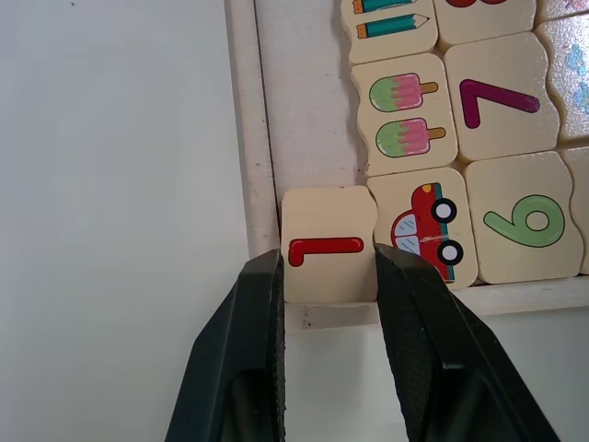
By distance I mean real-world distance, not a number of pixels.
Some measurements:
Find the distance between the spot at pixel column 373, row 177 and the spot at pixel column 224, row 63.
That's roughly 6.4cm.
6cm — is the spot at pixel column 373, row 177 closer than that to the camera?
no
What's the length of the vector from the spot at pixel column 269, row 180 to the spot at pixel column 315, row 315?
Best guess: 4.5cm.
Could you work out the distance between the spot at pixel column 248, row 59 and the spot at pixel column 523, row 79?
About 8.6cm.
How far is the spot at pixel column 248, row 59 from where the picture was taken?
12.2cm or so.
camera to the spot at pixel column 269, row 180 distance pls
The depth is 11.8cm.
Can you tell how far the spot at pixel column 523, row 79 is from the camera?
It's roughly 10.8cm from the lens.
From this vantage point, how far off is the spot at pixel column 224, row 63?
About 12.4cm from the camera.
